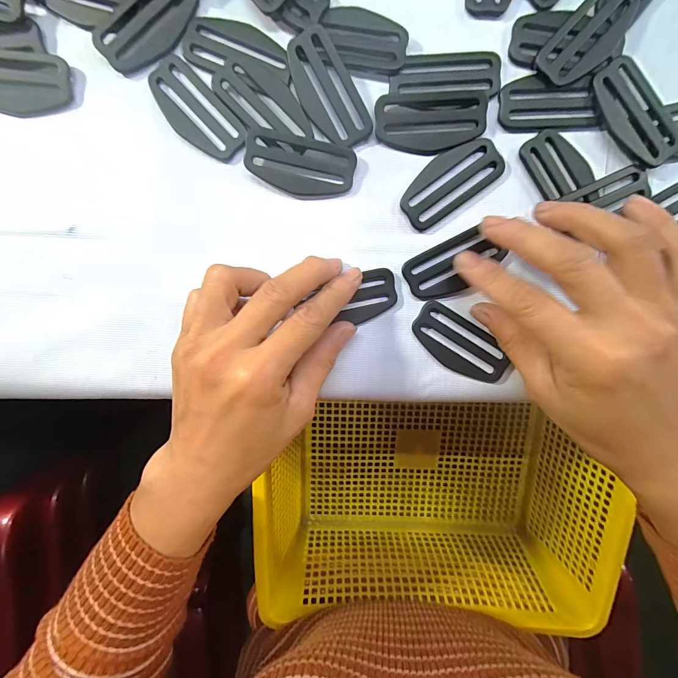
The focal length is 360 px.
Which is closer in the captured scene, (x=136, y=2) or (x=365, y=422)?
(x=136, y=2)

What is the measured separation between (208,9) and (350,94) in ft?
0.292

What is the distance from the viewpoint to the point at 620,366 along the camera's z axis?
0.471 feet

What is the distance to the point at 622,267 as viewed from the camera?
0.505 ft

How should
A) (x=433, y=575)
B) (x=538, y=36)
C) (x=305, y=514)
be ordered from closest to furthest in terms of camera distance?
(x=538, y=36), (x=433, y=575), (x=305, y=514)

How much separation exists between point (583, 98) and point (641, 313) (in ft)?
0.418

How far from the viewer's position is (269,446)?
0.178 metres

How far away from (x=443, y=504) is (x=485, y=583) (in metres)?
0.081

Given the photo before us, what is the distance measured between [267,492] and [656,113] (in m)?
0.343

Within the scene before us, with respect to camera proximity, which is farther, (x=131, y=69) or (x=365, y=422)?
(x=365, y=422)

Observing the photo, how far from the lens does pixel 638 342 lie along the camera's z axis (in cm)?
14.6

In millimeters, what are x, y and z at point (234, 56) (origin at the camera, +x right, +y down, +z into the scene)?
(-55, -149, 189)

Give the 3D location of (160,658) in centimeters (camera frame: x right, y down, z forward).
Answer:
(-11.8, 21.0, 23.6)

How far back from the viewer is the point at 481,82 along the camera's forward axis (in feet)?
0.630

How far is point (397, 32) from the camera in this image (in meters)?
0.187

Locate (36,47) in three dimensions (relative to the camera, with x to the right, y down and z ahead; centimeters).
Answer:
(-16.2, -15.6, 19.2)

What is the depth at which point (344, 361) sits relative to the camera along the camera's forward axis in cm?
20.9

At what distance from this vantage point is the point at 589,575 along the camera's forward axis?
32.3 cm

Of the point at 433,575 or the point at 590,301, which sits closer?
the point at 590,301

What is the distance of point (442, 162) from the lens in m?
0.196

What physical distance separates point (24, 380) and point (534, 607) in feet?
1.457

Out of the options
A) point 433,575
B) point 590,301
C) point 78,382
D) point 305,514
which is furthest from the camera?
point 305,514

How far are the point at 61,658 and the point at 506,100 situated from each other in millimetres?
389
